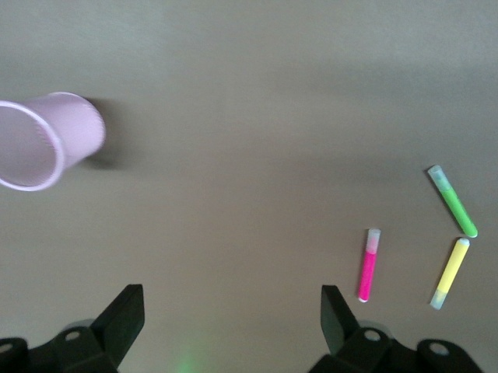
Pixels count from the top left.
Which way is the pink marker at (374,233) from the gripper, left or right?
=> Right
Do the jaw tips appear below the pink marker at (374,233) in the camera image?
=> Yes
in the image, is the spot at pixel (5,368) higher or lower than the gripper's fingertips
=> Lower
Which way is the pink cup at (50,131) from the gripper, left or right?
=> Left
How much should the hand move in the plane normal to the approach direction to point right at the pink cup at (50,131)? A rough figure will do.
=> Left: 18 centimetres, up: 11 centimetres
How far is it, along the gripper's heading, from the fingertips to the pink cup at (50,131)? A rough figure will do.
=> 13 centimetres
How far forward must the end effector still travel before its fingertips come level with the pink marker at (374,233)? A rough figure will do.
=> 27 centimetres
